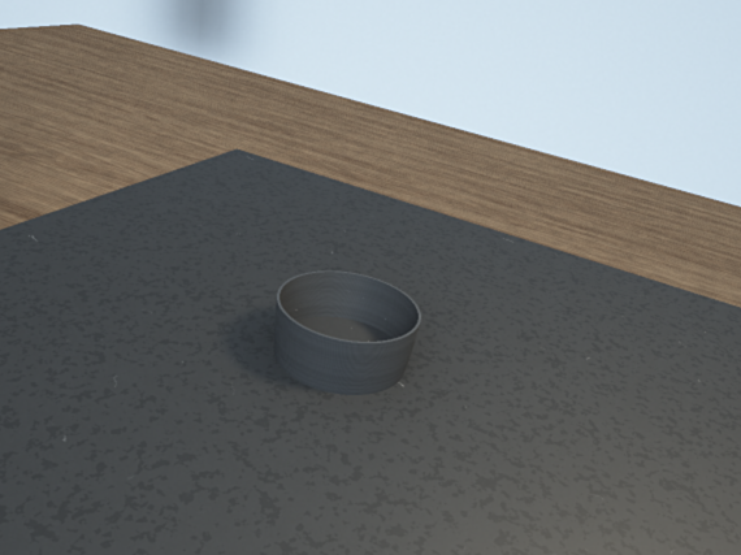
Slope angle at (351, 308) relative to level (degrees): 85
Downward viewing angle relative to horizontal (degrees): 26
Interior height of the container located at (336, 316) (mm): 36
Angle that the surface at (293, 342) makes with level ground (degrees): 87
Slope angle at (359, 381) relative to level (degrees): 85
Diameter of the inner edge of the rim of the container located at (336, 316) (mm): 92
